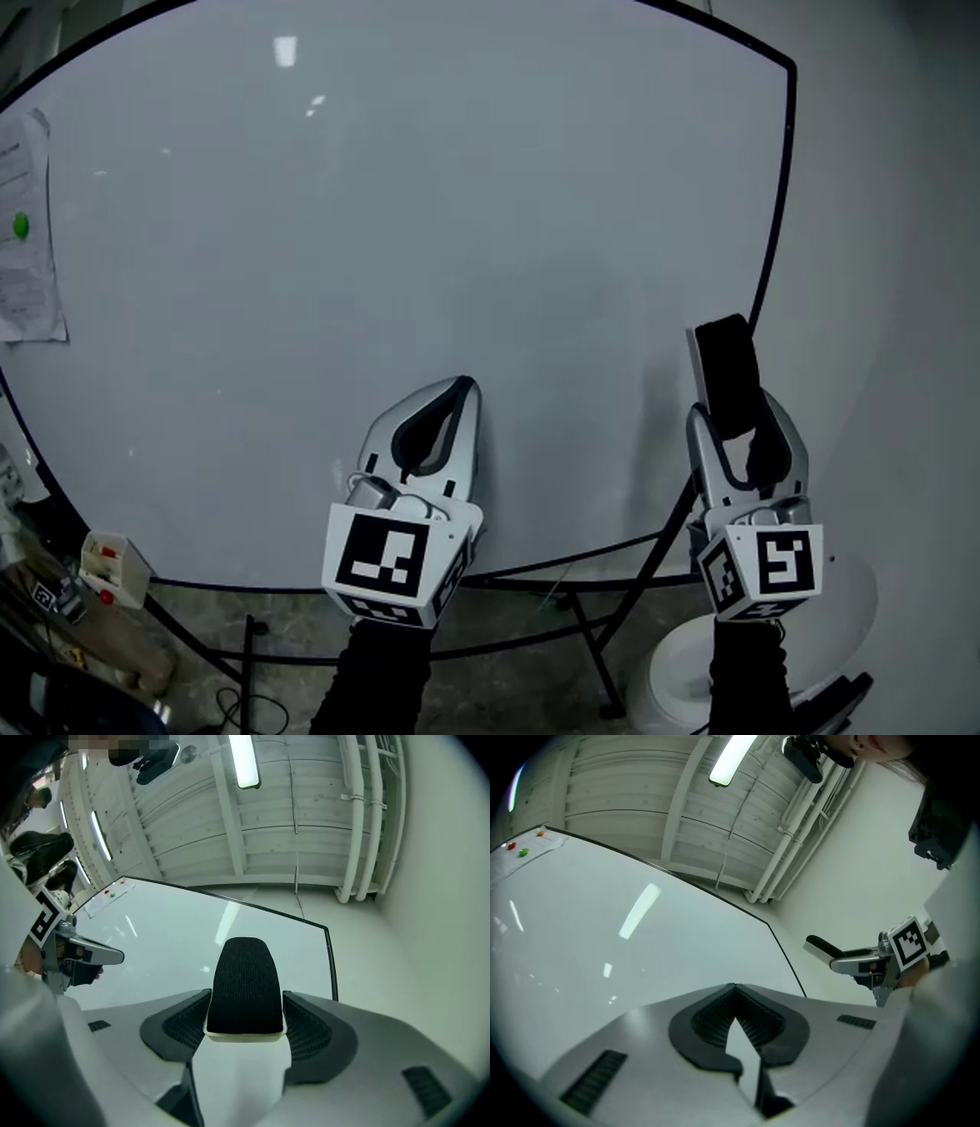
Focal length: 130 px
Farther one, the eraser seen at (246, 982) or the whiteboard seen at (180, 933)?
the whiteboard
Give me the direct distance from the spot at (217, 920) to the whiteboard seen at (180, 933). Answer in meters. A rough figure will do.
0.12 metres
Which has more distance from the camera: the spot at (244, 1003) or the spot at (153, 942)?
the spot at (153, 942)
At what distance from the camera does the spot at (217, 920) appear? Answer in meters. A rough figure will do.
0.42 metres
What's the range from the camera to the spot at (244, 876)? Answer in meters. A rough figure will do.
1.43 metres
